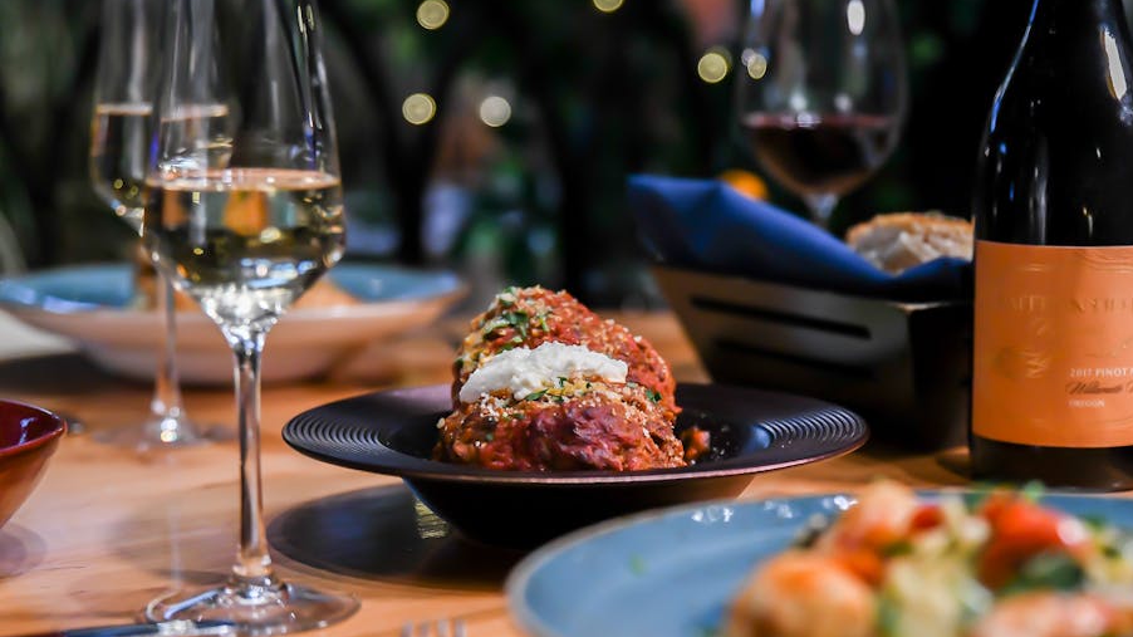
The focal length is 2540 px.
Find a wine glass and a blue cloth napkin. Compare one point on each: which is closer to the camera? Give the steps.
Wine glass: at (248, 212), depth ≈ 88.2 cm
Blue cloth napkin: at (770, 243), depth ≈ 117.1 cm
Comparison: 88.2 < 117.1
Closer: wine glass
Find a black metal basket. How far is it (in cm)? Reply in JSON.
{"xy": [835, 348], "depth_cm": 115.3}
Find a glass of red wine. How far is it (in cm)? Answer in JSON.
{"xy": [822, 83], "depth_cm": 136.5}
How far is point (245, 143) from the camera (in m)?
0.892
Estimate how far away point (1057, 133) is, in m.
1.068
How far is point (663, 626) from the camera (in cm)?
77.9
